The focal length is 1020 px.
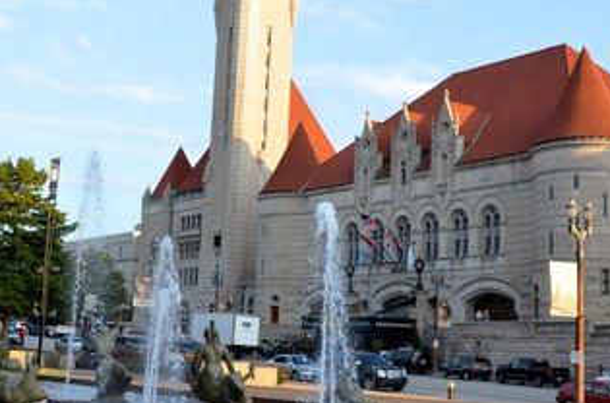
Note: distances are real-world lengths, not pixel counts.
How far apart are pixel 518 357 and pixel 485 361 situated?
13.9ft

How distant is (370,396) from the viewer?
30161 mm

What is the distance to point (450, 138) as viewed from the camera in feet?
236

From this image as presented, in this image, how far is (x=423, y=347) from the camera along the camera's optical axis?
213ft

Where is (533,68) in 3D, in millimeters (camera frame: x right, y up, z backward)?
(16773, 9721, -73981)

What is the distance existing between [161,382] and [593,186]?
34.0 m

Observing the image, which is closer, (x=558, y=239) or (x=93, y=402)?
(x=93, y=402)

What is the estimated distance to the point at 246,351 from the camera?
7054 cm

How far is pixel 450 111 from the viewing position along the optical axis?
72425mm

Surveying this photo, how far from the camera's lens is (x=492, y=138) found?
7043cm

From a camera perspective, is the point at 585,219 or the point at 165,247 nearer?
the point at 585,219

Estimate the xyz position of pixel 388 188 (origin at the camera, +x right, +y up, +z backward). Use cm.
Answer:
(633, 97, -7741)

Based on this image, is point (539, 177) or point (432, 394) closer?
point (432, 394)

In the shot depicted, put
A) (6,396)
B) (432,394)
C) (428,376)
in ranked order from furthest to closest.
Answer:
(428,376)
(432,394)
(6,396)

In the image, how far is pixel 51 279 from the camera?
59932mm

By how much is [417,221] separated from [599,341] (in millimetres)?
21806

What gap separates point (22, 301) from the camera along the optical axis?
58.6 metres

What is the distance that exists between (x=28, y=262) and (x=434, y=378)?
24.2m

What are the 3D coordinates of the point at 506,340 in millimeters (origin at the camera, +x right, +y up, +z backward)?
(11768, -8059, -59929)

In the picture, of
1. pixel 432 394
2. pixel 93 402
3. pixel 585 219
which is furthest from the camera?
pixel 432 394

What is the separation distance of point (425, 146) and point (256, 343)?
19.8 meters

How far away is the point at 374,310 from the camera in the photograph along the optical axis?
76047 millimetres

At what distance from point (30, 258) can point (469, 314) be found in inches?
1145
